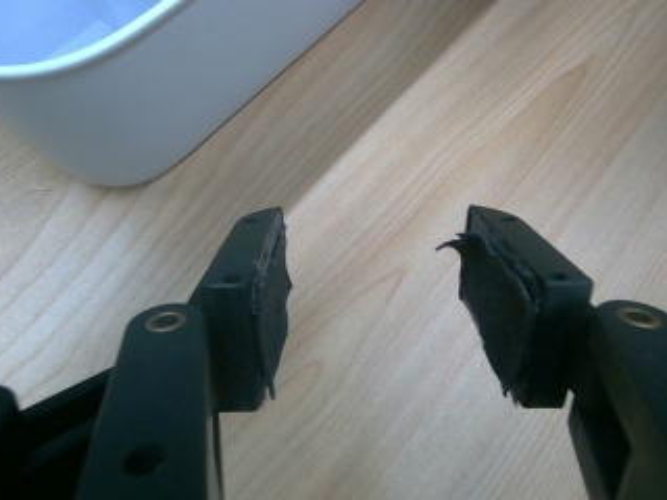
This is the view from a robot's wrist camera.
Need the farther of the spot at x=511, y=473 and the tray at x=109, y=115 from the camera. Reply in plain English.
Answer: The spot at x=511, y=473 is the farther one.
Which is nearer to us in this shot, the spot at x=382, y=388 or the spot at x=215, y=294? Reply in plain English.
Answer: The spot at x=215, y=294 is closer to the camera.
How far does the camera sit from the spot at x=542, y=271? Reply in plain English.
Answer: It's roughly 7.7 cm from the lens.
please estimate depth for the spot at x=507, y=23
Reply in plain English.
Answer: Looks like 22.0 cm.
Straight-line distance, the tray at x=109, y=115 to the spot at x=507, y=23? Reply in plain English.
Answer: approx 19.0 cm
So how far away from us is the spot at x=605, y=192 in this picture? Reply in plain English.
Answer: 20.1 cm, roughly.
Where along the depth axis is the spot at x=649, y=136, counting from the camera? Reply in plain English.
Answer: That's 21.2 cm.
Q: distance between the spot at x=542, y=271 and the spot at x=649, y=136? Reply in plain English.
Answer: Roughly 18.7 cm.
